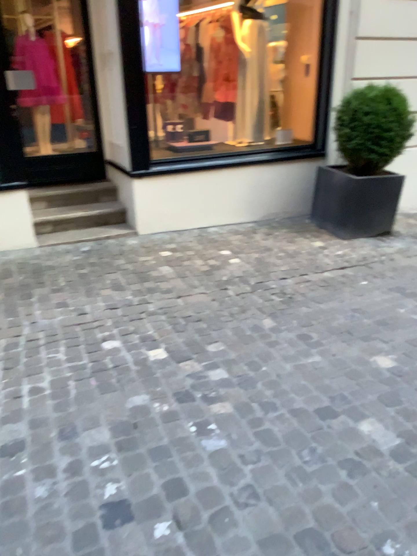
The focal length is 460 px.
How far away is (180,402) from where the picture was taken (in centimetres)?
204

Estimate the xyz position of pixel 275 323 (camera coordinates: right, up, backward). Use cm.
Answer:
(42, -32, -281)

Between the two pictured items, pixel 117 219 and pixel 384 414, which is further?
pixel 117 219

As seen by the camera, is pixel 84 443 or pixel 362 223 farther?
pixel 362 223

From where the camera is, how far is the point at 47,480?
5.28 ft

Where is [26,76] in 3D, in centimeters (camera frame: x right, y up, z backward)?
(-150, 162, -379)

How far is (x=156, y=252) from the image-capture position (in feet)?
13.2

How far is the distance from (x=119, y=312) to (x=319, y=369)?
136 cm

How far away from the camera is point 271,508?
149 centimetres

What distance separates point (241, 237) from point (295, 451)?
293 centimetres

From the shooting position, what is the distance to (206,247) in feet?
13.7

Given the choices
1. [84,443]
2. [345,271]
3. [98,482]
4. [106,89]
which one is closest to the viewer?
[98,482]

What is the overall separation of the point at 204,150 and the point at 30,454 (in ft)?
12.1

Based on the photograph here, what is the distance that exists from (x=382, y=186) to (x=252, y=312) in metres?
2.24

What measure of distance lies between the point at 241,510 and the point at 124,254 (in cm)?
278

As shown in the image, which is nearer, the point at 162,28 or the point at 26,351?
the point at 26,351

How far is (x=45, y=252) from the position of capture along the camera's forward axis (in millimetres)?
3922

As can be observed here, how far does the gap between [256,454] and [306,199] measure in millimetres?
3687

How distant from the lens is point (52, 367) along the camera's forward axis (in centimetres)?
236

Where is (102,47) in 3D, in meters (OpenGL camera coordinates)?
(-1.01, 2.15, -4.40)

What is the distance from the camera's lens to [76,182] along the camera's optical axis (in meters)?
4.77

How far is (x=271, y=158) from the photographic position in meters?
4.69

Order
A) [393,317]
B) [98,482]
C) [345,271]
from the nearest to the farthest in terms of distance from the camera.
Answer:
[98,482]
[393,317]
[345,271]
